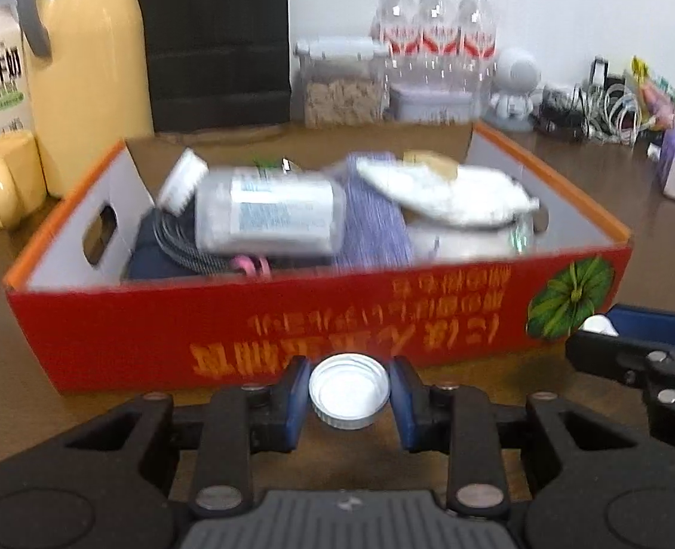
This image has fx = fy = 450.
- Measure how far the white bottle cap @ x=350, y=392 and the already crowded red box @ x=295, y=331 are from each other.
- 6.1 cm.
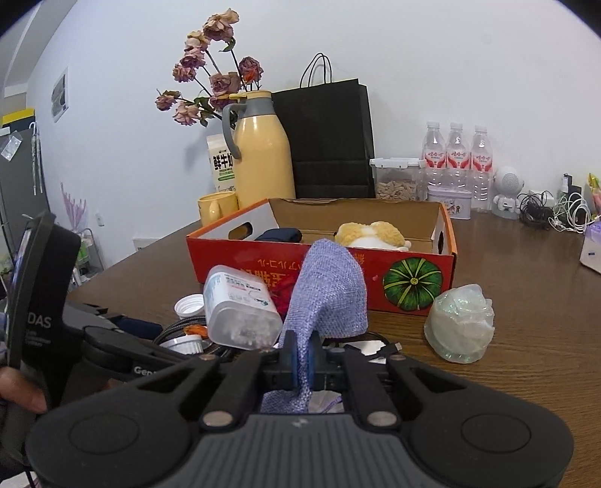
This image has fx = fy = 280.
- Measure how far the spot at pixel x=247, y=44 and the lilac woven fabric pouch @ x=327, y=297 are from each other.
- 91.2 cm.
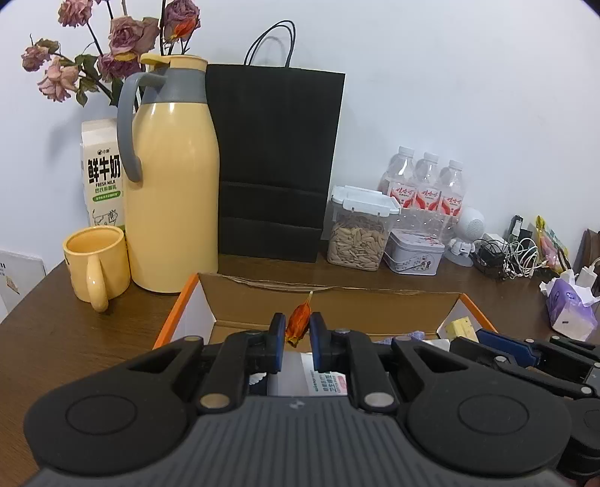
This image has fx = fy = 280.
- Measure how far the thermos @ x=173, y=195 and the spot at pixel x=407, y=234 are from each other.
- 41.8 cm.
